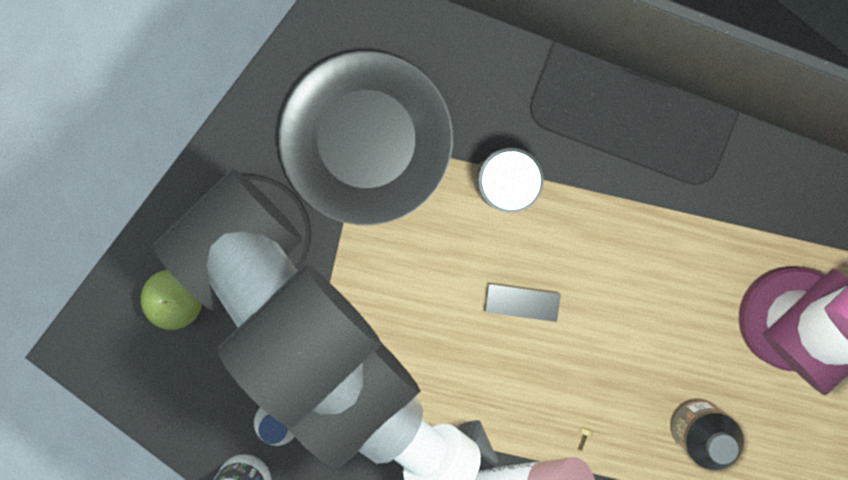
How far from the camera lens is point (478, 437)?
1299 mm

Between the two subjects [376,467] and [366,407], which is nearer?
[366,407]

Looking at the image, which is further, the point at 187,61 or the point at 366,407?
the point at 187,61

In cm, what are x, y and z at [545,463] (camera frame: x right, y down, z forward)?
(11.9, 21.8, 125.0)

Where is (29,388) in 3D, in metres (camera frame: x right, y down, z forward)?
(-0.653, 0.246, 2.121)

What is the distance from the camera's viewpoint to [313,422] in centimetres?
115.7

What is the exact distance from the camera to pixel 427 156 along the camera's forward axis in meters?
1.42

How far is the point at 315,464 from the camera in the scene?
144.4cm

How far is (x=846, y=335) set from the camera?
2.979ft

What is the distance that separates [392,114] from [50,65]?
0.90 meters

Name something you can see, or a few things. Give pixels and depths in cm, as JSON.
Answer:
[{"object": "can", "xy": [509, 180], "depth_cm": 130.5}, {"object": "block", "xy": [522, 302], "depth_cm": 139.8}]

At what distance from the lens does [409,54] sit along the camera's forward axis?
1421 millimetres

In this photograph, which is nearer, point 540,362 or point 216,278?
point 216,278

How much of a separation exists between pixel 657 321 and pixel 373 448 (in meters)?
0.40

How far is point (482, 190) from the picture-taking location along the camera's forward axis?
1.31 meters

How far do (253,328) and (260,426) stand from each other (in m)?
0.26

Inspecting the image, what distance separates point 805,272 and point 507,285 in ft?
1.06

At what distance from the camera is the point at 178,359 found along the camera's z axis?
1438 millimetres
